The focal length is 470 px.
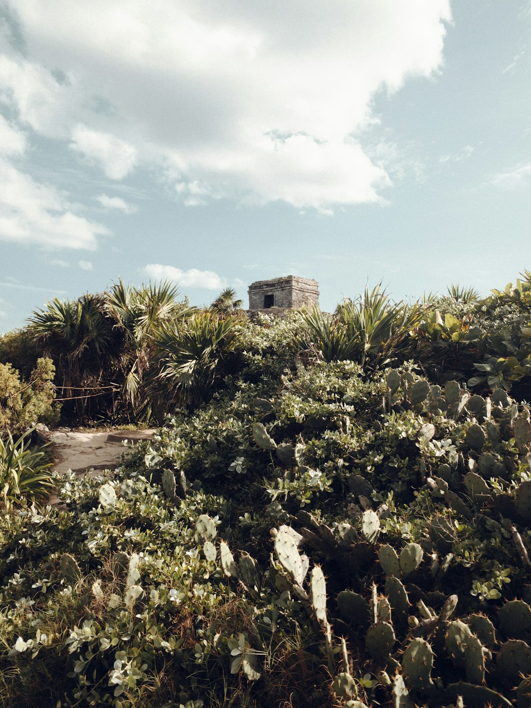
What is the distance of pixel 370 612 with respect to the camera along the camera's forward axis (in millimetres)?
3174

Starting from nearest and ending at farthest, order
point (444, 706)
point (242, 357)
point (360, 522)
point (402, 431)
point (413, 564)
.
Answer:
1. point (444, 706)
2. point (413, 564)
3. point (360, 522)
4. point (402, 431)
5. point (242, 357)

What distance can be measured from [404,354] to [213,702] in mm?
5175

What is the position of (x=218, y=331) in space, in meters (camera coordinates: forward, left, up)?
(7.56, 0.75, 0.37)

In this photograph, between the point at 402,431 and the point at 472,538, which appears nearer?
the point at 472,538

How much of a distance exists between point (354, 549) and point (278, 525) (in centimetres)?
90

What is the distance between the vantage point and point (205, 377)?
750 cm

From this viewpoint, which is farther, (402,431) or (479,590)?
(402,431)

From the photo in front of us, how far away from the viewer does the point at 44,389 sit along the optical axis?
353 inches

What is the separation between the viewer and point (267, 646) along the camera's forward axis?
314 centimetres

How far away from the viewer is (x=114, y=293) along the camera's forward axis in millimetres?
10781

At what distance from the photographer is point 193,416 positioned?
648cm

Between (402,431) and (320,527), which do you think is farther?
(402,431)

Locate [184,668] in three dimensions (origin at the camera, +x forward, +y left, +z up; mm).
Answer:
(3293, 566, -2202)

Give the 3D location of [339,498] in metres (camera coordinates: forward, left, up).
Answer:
(4.64, -0.73, -1.43)

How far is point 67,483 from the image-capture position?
5.27m

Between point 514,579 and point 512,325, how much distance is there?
4.65 m

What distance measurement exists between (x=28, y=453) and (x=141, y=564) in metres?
4.09

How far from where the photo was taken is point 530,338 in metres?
6.64

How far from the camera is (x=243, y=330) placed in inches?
311

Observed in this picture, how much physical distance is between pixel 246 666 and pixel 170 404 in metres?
5.06

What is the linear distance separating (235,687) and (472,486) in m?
2.33

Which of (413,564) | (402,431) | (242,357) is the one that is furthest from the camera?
(242,357)
